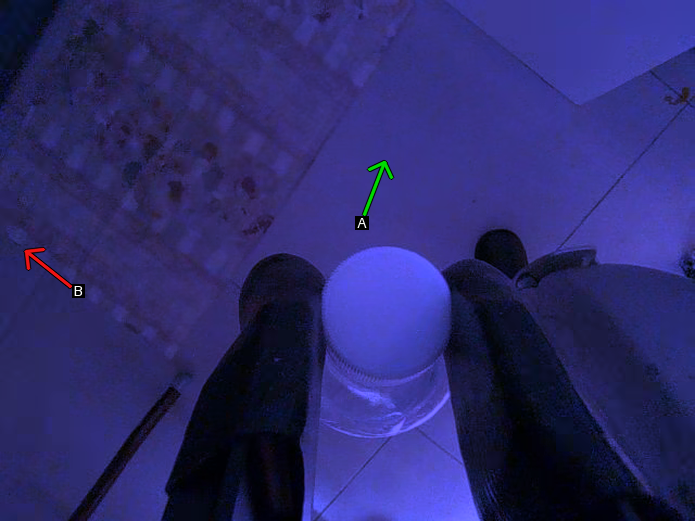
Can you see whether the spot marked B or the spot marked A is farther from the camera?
the spot marked B
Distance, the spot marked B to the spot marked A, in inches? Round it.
24 in
